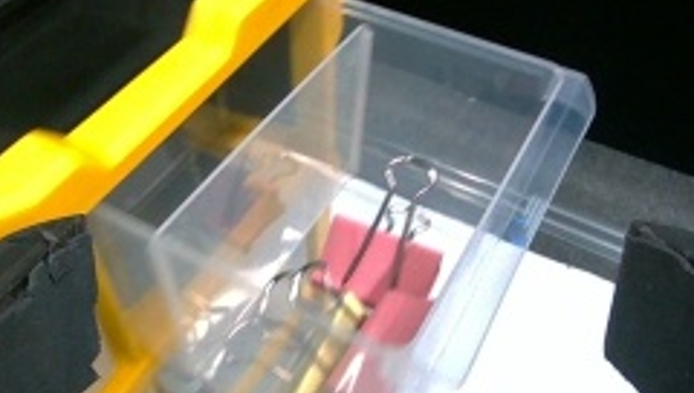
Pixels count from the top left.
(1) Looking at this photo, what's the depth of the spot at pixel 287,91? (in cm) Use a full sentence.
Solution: In camera coordinates, the spot at pixel 287,91 has a depth of 26.2 cm.
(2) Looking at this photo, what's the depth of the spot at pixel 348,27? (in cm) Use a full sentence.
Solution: In camera coordinates, the spot at pixel 348,27 has a depth of 22.7 cm.
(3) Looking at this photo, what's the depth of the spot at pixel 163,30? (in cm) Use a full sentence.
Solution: In camera coordinates, the spot at pixel 163,30 has a depth of 18.5 cm.
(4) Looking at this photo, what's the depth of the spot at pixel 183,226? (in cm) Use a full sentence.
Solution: In camera coordinates, the spot at pixel 183,226 has a depth of 16.1 cm.
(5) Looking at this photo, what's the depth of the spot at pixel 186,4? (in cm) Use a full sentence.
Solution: In camera coordinates, the spot at pixel 186,4 has a depth of 18.3 cm.
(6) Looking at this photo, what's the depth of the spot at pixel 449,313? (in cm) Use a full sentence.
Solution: In camera coordinates, the spot at pixel 449,313 has a depth of 13.9 cm.
